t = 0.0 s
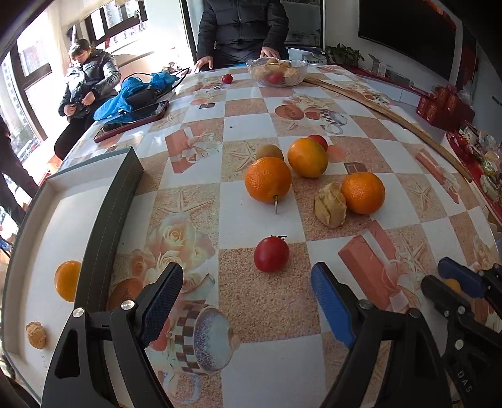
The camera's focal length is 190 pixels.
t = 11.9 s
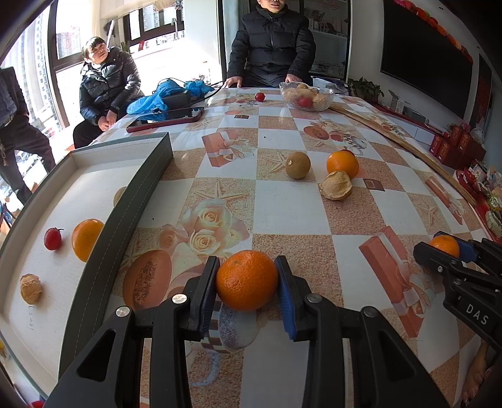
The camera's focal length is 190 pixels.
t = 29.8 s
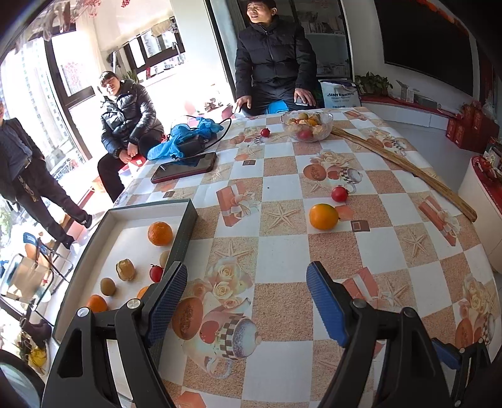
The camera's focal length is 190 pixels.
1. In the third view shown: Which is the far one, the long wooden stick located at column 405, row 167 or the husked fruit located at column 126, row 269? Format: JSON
{"estimate": "long wooden stick"}
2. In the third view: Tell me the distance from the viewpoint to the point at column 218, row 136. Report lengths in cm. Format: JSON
{"estimate_cm": 52.8}
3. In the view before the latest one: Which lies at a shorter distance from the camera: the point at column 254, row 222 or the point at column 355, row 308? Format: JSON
{"estimate": "point at column 355, row 308"}
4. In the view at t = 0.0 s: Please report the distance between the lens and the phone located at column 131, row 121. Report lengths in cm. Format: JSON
{"estimate_cm": 27.9}
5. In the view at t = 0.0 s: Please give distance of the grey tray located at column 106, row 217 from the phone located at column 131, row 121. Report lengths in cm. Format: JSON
{"estimate_cm": 24.2}
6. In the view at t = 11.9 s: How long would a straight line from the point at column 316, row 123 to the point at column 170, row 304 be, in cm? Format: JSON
{"estimate_cm": 34.6}
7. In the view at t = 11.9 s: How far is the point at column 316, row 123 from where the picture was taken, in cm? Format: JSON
{"estimate_cm": 30.3}
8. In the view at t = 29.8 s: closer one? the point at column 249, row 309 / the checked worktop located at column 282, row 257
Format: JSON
{"estimate": "point at column 249, row 309"}
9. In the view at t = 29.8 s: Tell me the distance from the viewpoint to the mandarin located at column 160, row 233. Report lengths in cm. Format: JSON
{"estimate_cm": 25.3}
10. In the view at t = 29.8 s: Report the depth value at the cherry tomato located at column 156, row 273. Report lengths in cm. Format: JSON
{"estimate_cm": 21.7}
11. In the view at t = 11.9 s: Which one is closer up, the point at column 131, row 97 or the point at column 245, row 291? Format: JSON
{"estimate": "point at column 245, row 291"}
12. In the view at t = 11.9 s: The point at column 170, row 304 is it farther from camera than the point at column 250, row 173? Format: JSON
{"estimate": false}
